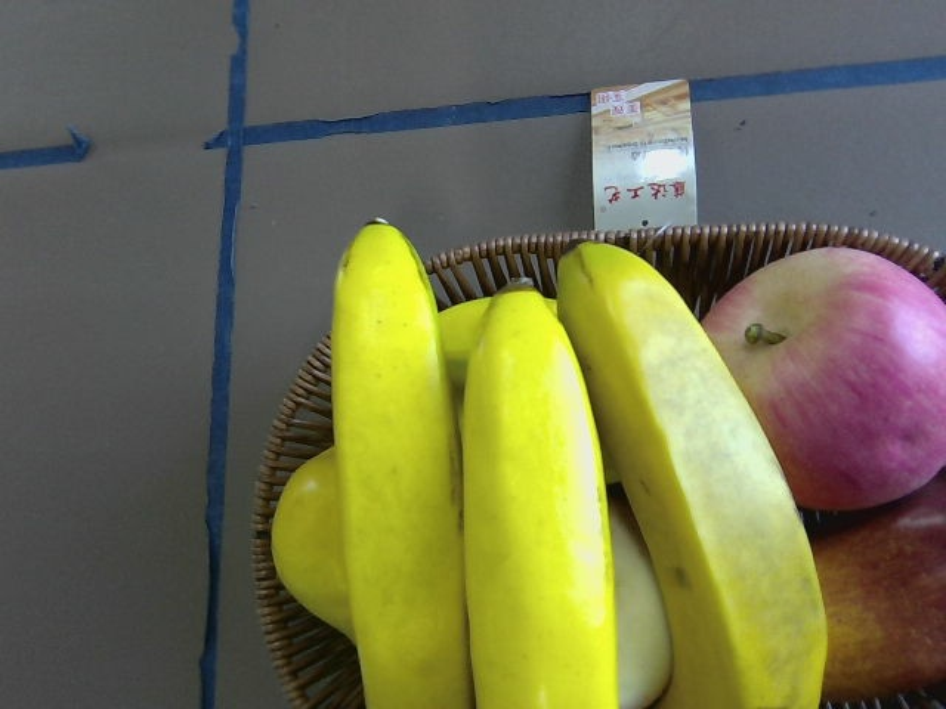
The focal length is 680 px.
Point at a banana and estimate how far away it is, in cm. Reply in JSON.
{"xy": [695, 461], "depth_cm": 18.9}
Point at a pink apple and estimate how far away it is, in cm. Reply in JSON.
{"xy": [838, 375], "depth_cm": 19.3}
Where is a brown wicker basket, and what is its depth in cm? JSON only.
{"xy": [701, 259], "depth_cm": 25.6}
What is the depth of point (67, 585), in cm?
34.3
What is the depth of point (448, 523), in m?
0.197
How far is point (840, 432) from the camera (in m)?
0.195
